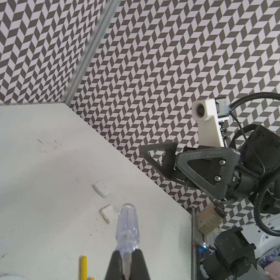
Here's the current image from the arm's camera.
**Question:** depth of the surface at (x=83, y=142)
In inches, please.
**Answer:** ~26.6 inches

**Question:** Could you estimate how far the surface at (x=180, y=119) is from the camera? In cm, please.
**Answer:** ~78.4 centimeters

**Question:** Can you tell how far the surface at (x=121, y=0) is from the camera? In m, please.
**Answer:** ~0.741 meters

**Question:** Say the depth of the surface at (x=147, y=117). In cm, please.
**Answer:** ~81.0 centimeters

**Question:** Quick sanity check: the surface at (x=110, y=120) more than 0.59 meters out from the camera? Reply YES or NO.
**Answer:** YES

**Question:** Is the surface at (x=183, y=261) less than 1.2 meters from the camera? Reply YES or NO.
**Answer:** YES

